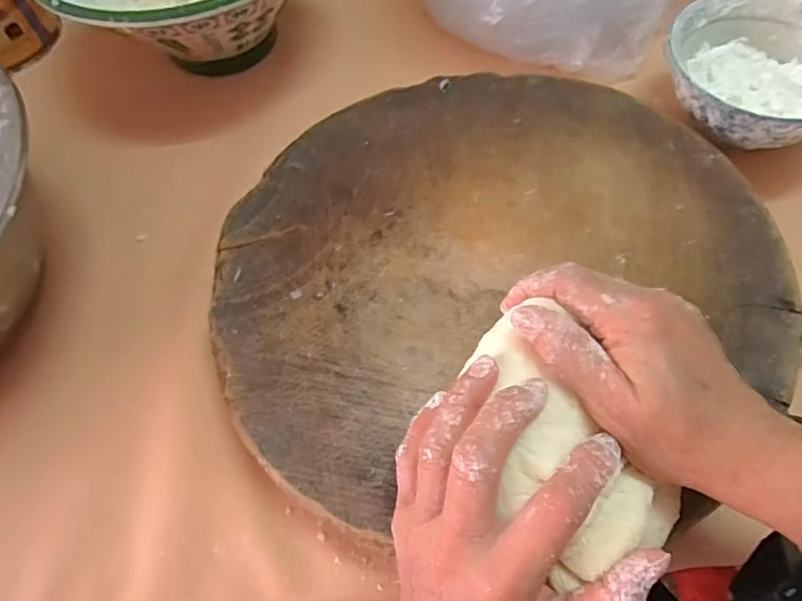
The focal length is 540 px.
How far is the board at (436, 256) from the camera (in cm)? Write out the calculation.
Opposite edges: (227, 393), (777, 226)
Physical span ~ 37.8 cm
Span in the image = sqrt((777 - 227)**2 + (393 - 226)**2) = 575 px
Depth = focal length * physical span / span in the image = 540 * 37.8 / 575 = 35.5 cm
